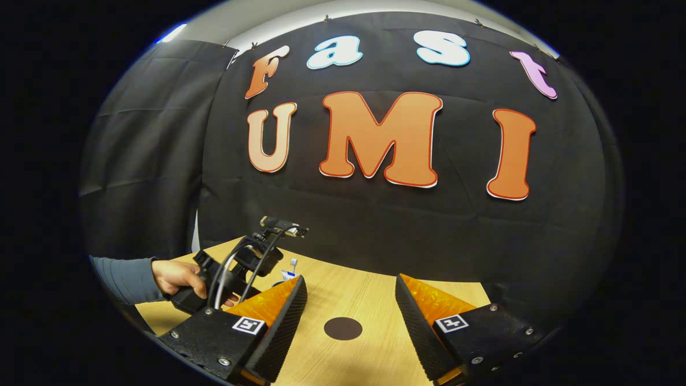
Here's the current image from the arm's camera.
> Is it the case that point (418, 263) is closer to the camera than point (340, 267)?
yes
> Let me know the depth of point (338, 300).
43.2 centimetres
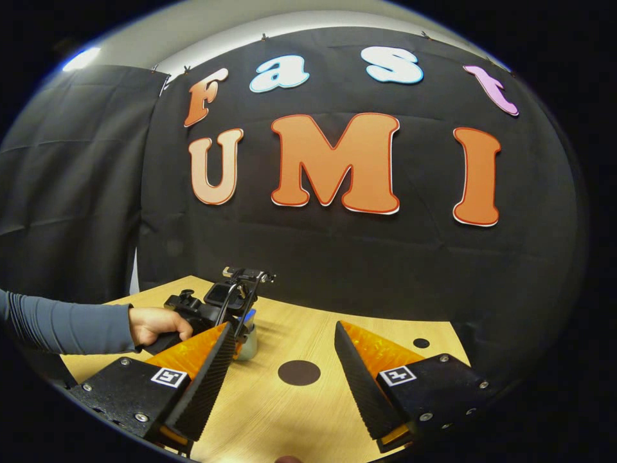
> Is it the case that point (395, 217) is closer to the camera than point (185, 157)?
yes
> Let me know the depth of point (374, 325).
52.0 centimetres
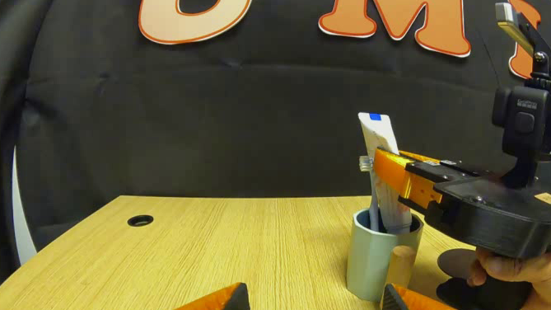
> Is it the case that point (127, 214) is closer to the camera than point (362, 290)?
no
> Let me know the depth of point (340, 78).
52.8 centimetres
